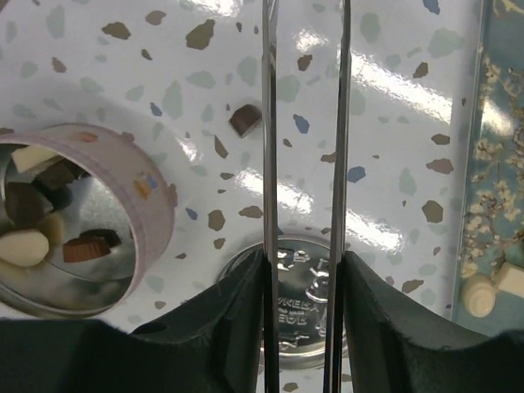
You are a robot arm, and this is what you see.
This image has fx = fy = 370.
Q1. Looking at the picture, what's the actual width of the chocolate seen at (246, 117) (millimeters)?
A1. 23 mm

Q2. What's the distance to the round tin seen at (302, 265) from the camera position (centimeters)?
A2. 32 cm

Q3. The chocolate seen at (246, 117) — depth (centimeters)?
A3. 27 cm

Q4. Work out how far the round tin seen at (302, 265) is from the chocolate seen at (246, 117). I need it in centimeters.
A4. 13 cm

